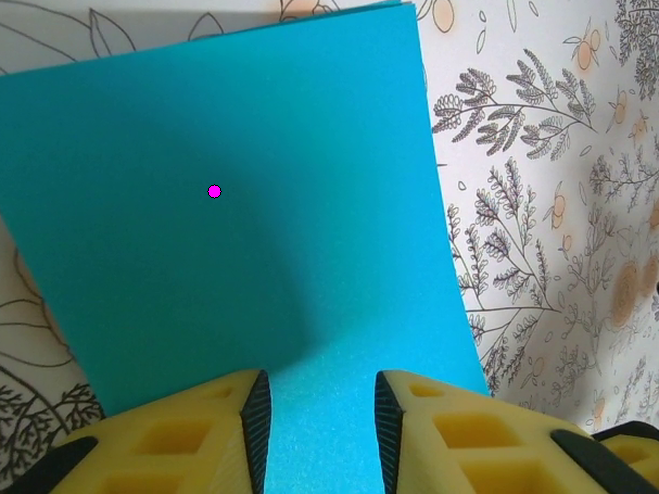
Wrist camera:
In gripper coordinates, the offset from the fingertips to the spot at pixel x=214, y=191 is 2 centimetres left, 4 centimetres up and 1 centimetre forward.
